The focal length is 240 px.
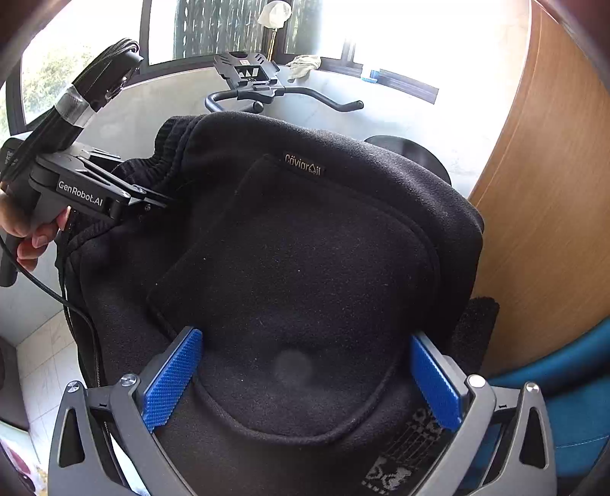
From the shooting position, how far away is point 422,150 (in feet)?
1.54

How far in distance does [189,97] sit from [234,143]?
107.1 cm

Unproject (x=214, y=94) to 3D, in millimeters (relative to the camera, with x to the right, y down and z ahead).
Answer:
(-274, -504, 546)

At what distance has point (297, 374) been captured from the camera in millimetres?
111

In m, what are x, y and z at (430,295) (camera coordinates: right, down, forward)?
(0.063, 0.018, 0.103)

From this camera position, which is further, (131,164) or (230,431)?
(131,164)

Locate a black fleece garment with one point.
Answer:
(305, 248)

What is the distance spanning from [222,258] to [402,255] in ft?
0.33

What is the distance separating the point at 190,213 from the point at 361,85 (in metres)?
0.88

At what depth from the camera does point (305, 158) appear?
0.394 feet

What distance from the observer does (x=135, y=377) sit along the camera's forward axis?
0.208ft

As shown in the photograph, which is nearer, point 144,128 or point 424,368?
point 424,368

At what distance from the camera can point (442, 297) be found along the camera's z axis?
0.10 m

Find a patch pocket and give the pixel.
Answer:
(290,290)

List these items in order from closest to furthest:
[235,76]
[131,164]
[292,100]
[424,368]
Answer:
[424,368]
[131,164]
[235,76]
[292,100]

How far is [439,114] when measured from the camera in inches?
21.67

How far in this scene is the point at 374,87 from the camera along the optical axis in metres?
0.66

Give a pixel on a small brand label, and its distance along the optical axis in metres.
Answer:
[303,165], 0.122 metres

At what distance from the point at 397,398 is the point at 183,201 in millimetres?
207

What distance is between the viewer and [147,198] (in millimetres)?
149

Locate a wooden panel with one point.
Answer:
(545, 191)
